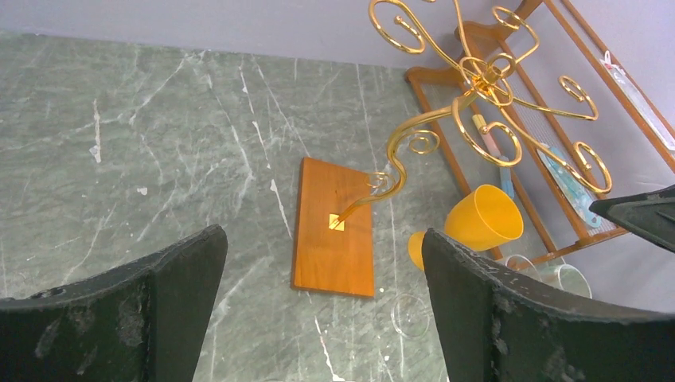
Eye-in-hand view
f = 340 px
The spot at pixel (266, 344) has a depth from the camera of 41.9 cm.
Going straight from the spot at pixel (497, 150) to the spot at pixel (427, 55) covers 27.5 cm.
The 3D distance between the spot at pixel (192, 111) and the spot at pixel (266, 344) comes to 36.1 cm.
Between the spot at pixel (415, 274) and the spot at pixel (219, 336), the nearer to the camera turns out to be the spot at pixel (219, 336).
